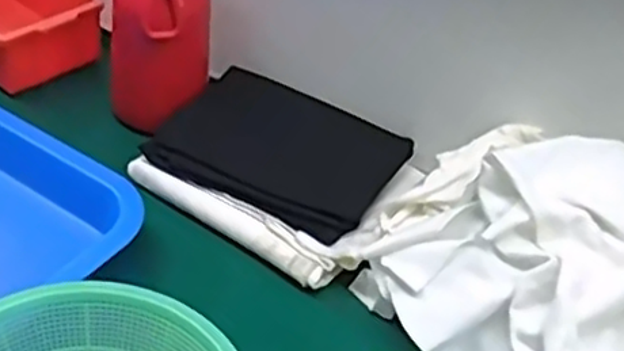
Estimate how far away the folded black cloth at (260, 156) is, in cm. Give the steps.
Opposite edges: (176, 111), (374, 202)
True size ≈ 15.1 cm
Size in the image = √((374 − 176)² + (202 − 111)²) = 218 px
Focal length ≈ 820 px
Distance from the camera = focal length × true size / size in the image = 820 × 15.1 / 218 = 56.8 cm
